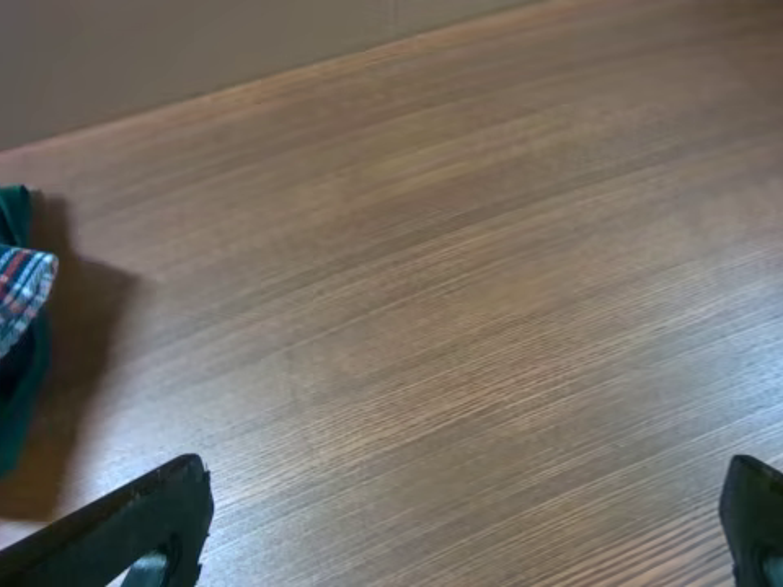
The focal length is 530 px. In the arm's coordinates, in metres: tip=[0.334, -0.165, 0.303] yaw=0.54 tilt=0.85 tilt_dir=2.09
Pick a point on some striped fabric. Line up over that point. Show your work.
Striped fabric: pixel (0, 276)
Going straight down, the gripper lands at: (459, 506)
Error right in the picture: about -0.312 m
Error up in the picture: about 0.139 m
Picture right, in the arm's axes = (cos(yaw), sin(yaw)) = (cos(0.54), sin(0.54)) = (0.858, 0.514)
Picture up, in the arm's axes = (-sin(yaw), cos(yaw)) = (-0.514, 0.858)
Move = error right * picture right + error up * picture up = -0.312 * (0.858, 0.514) + 0.139 * (-0.514, 0.858) = (-0.339, -0.041) m
Target = tip + move = (0.334, -0.165) + (-0.339, -0.041) = (-0.005, -0.206) m
Distance to move = sqrt((-0.339)^2 + (-0.041)^2) = 0.341 m
Lined up before moving (within 0.02 m)? 0.341 >= 0.02, so no
